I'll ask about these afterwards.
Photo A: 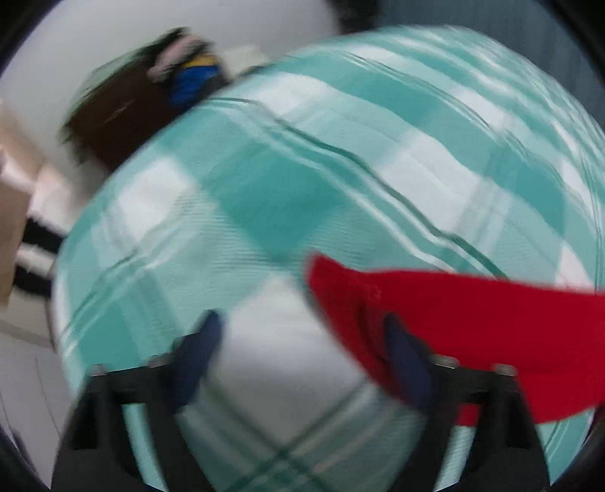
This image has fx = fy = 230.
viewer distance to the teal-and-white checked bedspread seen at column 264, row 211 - 0.154 m
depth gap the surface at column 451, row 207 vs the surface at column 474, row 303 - 0.032 m
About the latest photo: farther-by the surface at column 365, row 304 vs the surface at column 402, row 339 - 0.029 m
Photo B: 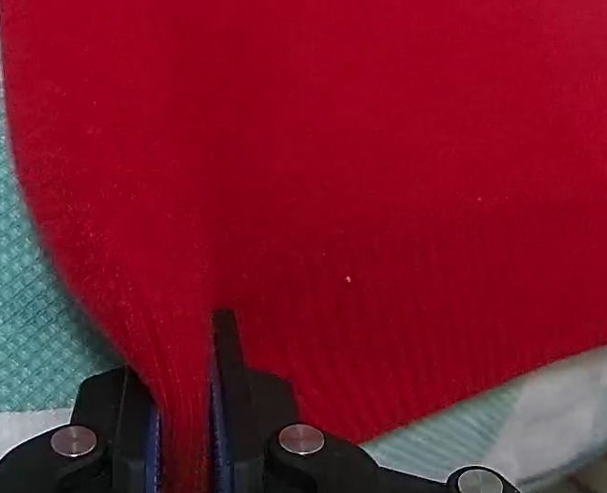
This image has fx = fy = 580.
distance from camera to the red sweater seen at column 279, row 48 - 0.136 m
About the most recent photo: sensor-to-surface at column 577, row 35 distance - 0.197 m
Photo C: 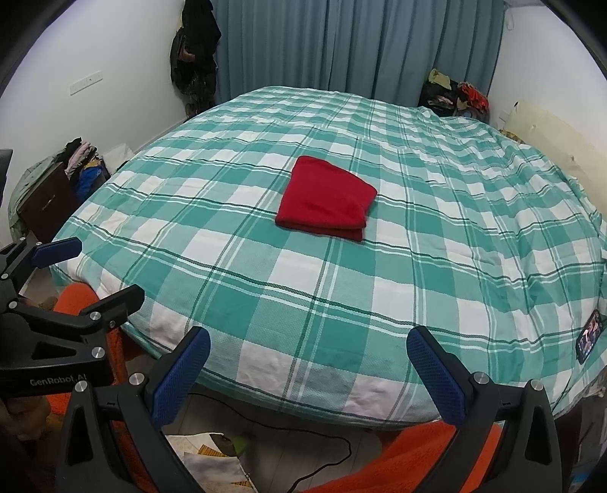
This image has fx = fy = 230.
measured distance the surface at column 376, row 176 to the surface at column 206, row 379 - 0.653 m
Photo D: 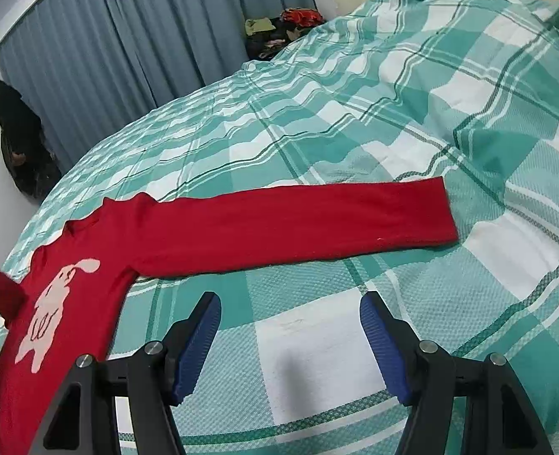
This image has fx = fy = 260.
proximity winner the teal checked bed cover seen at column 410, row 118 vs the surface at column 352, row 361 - The surface at column 352, row 361
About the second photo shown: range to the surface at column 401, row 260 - 0.135 m
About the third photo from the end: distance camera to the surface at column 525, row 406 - 0.156 m
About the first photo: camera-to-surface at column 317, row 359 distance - 0.111 m
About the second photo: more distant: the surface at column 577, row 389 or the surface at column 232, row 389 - The surface at column 577, row 389
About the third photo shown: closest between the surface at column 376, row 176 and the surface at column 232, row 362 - The surface at column 232, row 362
